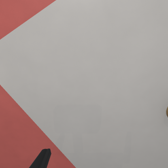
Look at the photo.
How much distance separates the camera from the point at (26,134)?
Looks like 30.0 centimetres.
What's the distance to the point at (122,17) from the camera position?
It's about 19.1 centimetres away.
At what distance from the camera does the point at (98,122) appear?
The camera is 26.7 centimetres from the point at (98,122).
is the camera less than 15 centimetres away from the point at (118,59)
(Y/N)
N
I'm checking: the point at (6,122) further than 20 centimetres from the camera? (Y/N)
Y
